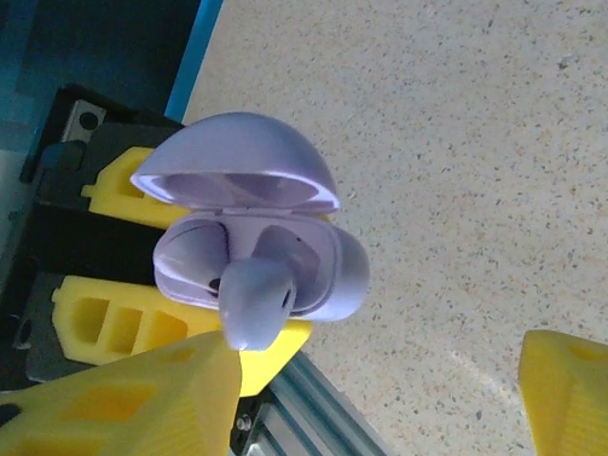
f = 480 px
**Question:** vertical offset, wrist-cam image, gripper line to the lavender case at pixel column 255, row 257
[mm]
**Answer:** Up 15 millimetres

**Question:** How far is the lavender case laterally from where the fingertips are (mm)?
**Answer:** Left 25 millimetres

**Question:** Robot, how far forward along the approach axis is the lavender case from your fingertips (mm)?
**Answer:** About 12 millimetres

